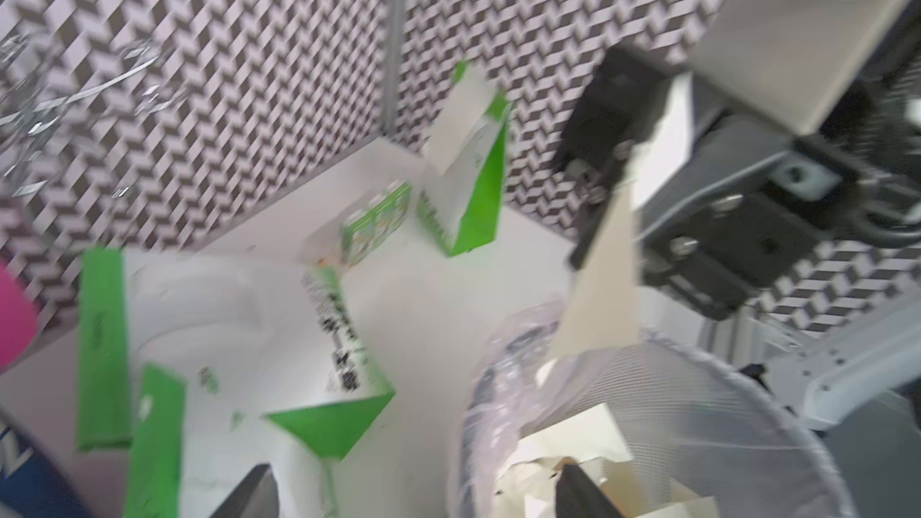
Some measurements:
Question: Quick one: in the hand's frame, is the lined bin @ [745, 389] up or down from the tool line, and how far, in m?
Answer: Move 0.136 m down.

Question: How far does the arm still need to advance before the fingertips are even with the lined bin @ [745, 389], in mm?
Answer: The lined bin @ [745, 389] is 156 mm ahead.

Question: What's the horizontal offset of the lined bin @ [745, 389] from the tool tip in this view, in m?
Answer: I'd say 0.237 m to the right.

